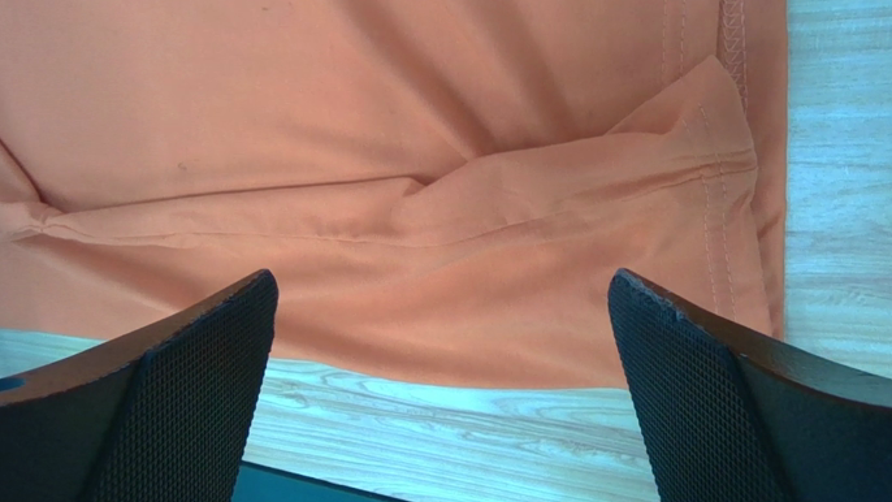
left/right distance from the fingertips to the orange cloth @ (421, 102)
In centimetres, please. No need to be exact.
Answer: 1 centimetre left
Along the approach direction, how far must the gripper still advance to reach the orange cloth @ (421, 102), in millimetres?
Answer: approx. 100 millimetres
